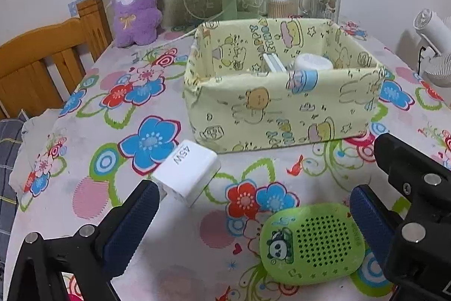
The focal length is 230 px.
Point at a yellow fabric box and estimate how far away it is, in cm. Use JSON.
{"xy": [281, 113], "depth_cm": 21.6}
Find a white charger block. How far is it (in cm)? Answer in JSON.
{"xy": [189, 172], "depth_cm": 20.7}
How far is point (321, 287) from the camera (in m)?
0.145
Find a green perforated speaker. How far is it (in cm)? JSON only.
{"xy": [312, 245], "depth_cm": 16.9}
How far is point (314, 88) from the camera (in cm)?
20.1
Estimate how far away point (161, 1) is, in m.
0.539
